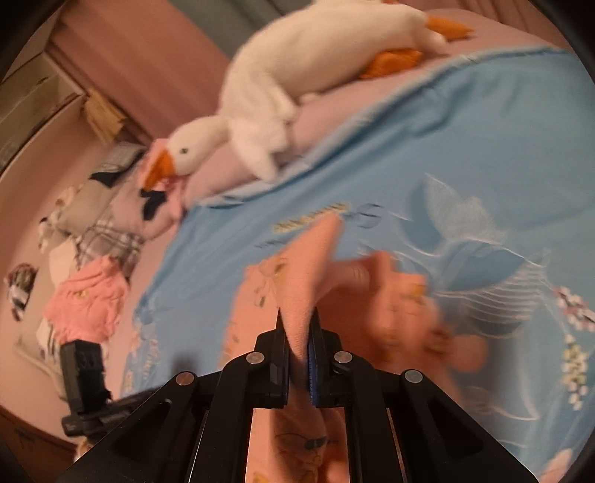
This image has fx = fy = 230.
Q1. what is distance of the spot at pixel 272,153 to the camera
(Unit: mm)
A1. Roughly 355 mm.

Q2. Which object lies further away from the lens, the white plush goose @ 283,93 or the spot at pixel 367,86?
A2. The white plush goose @ 283,93.

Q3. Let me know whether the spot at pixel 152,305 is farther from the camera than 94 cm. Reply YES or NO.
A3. NO.

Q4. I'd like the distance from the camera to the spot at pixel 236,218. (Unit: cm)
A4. Roughly 40.8 cm.

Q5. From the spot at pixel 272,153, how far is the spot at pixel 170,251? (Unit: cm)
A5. Roughly 33.1 cm.

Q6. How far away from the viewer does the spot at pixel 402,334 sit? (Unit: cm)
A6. Roughly 15.1 cm.

